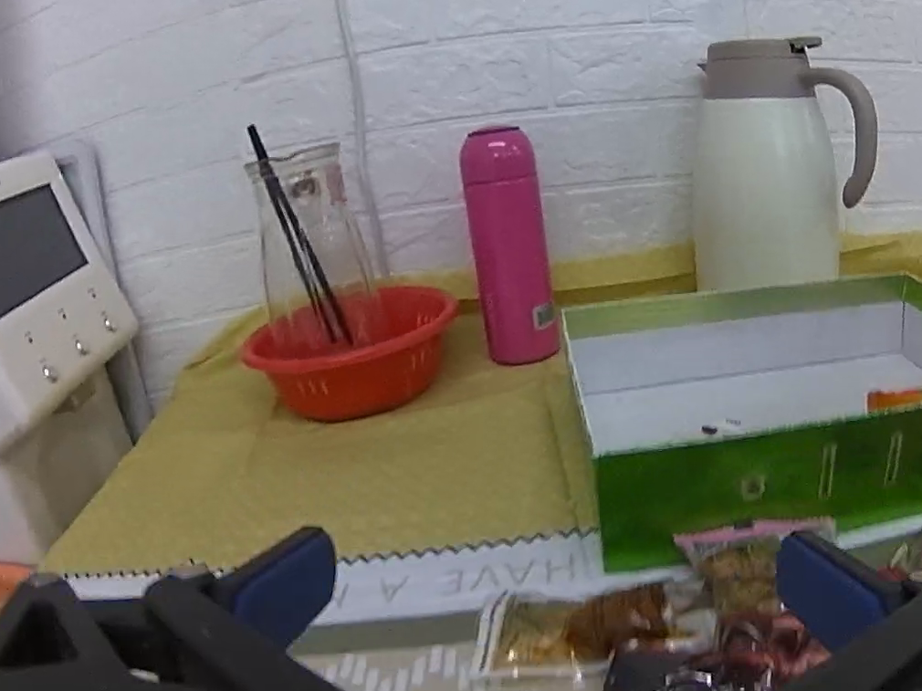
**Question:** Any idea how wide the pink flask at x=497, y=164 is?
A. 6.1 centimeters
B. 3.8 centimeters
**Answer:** A.

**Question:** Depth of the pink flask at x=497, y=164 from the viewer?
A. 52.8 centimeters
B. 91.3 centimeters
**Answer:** A.

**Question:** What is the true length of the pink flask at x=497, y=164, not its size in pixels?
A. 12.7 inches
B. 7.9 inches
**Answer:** B.

